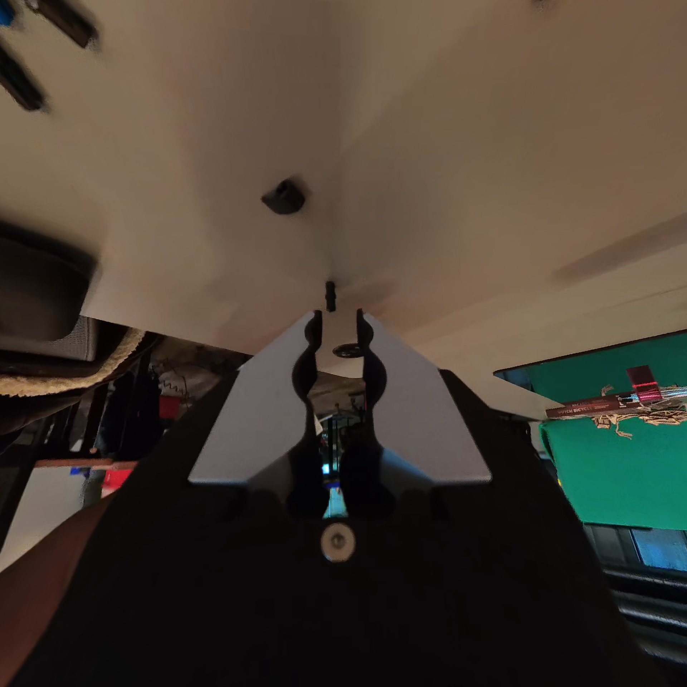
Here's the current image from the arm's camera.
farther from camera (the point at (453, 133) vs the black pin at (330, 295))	the black pin at (330, 295)
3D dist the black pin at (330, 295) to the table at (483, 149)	4 inches
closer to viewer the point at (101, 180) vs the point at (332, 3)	the point at (332, 3)
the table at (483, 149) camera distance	4 inches
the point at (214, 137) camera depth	3 inches
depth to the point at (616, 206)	5 inches
